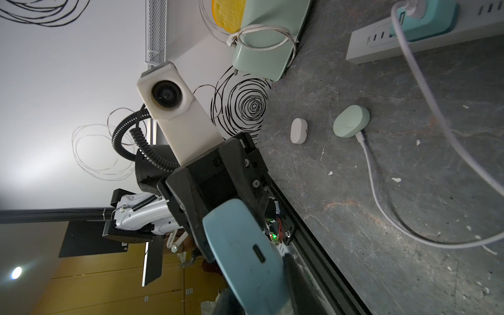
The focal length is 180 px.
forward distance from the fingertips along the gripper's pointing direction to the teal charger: 7 inches
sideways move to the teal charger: 8 inches right
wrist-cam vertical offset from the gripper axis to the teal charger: 5 inches up
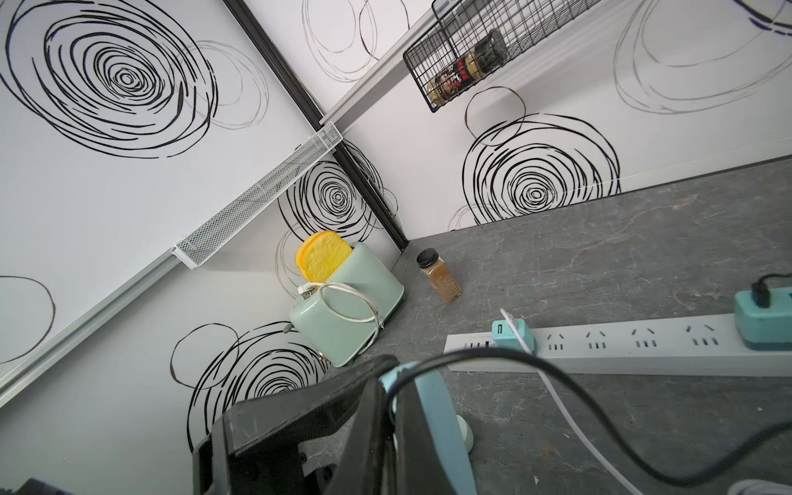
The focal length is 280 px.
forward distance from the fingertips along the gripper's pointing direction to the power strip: 6 inches
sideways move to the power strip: 12 inches right
